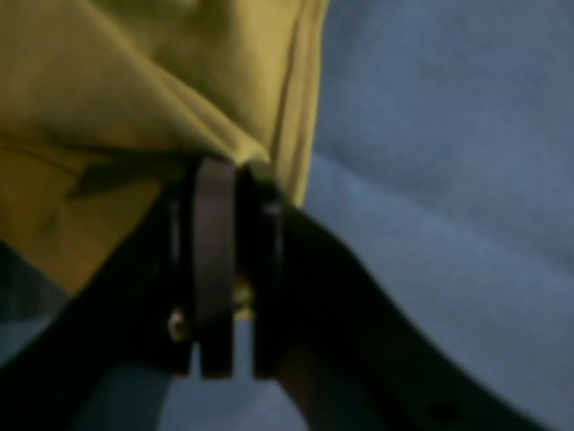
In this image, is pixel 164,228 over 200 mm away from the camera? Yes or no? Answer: No.
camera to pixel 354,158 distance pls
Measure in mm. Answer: 202 mm, roughly.
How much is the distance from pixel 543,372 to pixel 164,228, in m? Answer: Approximately 0.173 m.
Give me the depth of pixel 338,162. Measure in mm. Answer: It's 201 mm away.
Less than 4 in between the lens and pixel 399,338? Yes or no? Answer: Yes.
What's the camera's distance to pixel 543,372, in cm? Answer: Estimated at 20.2 cm.
